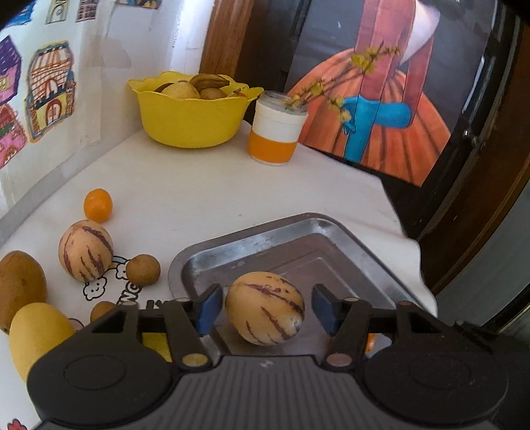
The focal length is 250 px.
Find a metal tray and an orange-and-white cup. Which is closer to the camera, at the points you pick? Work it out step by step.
Metal tray: pixel (298, 232), depth ≈ 26.9 cm
Orange-and-white cup: pixel (277, 132), depth ≈ 34.6 cm
Depths: 26.9 < 34.6
Closer: metal tray
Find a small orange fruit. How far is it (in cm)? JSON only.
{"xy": [98, 205], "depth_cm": 19.7}
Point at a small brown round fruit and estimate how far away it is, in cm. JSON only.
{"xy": [142, 270], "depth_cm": 17.0}
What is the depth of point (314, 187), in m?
0.369
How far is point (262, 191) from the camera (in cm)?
32.3
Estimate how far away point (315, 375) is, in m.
0.053
